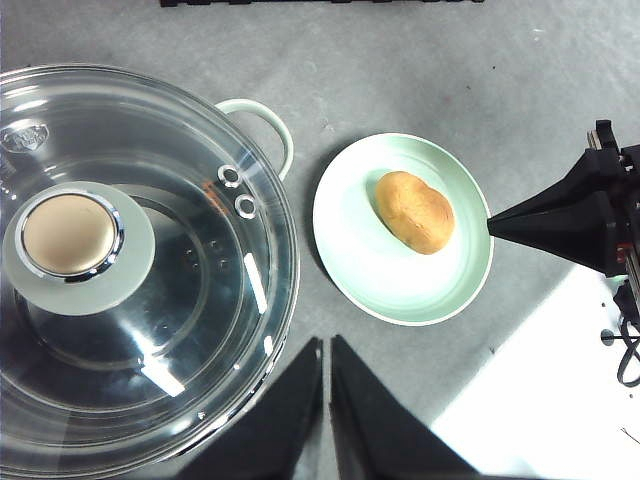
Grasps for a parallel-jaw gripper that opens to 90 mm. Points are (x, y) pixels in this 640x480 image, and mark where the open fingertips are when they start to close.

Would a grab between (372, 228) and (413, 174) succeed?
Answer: Yes

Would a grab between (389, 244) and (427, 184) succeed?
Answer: Yes

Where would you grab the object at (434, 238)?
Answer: [[373, 233], [416, 173]]

